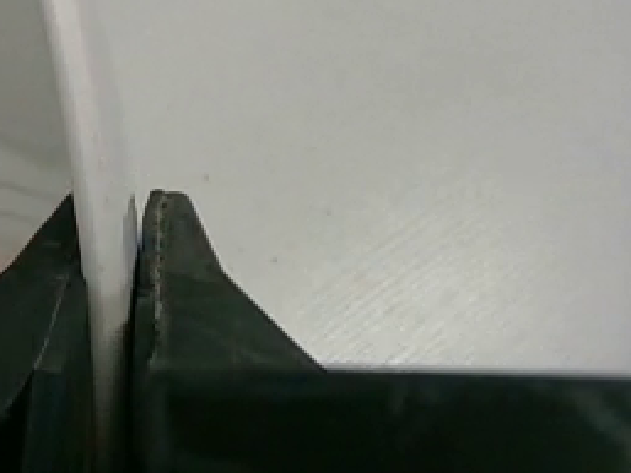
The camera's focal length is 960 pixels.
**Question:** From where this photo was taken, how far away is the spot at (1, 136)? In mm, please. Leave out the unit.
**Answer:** 199

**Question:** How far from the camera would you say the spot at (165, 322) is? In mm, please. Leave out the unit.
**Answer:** 94

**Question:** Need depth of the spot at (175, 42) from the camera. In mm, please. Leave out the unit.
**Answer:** 587

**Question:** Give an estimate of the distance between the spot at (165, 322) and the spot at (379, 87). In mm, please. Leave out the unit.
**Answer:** 520

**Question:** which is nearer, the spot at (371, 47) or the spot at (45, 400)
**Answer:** spot at (45, 400)

